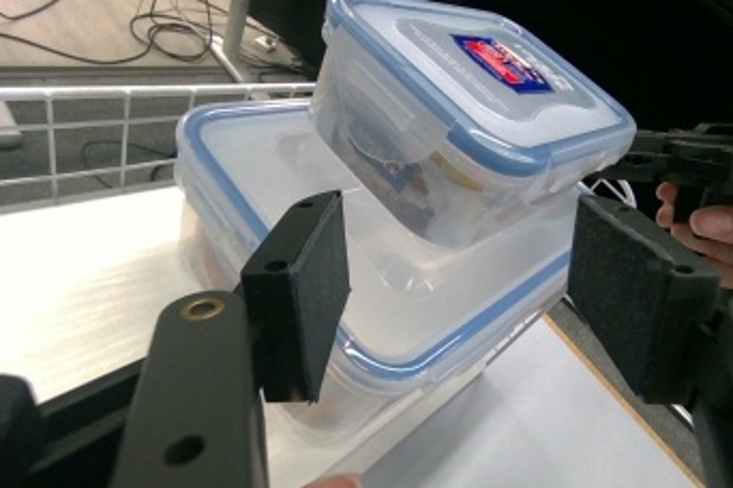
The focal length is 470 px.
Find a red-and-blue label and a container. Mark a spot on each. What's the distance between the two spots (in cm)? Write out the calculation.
Red-and-blue label: pixel (494, 56), depth ~ 17.2 cm
Container: pixel (442, 300), depth ~ 15.8 cm
Offset across the image ~ 9.1 cm
Depth offset = 17.2 - 15.8 = 1.4 cm
Distance = sqrt(offset across the image**2 + depth offset**2) = sqrt(9.1**2 + 1.4**2) = 9.2 cm
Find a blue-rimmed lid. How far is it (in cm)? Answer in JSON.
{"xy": [530, 118], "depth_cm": 15.0}
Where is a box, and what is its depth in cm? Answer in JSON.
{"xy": [464, 120], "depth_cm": 13.0}
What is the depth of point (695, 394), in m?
0.080
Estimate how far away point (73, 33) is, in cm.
153.8
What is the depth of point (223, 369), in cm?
6.1
